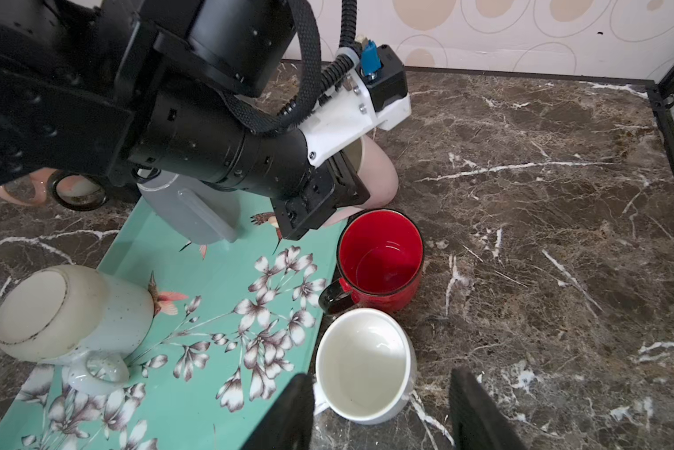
Starting at the middle of the photo, does the path to the cream speckled mug at [74, 313] head towards or away from the right border?
away from
Suppose a detector swapped the horizontal pixel positions of the pink mug at [378, 169] and the grey mug at [193, 211], with x growing rightward. Would the x-value it gives the grey mug at [193, 211] be too large or too small?
too large
Would a coin placed midway between the upright white mug at [361, 363] and the cream speckled mug at [74, 313] be on the left of the cream speckled mug at [74, 313] in the photo?
no
If the grey mug at [193, 211] and the upright white mug at [361, 363] were packed into a tray keeping their left-to-right order from the photo, which end would the grey mug at [193, 211] go in, right or left?
left
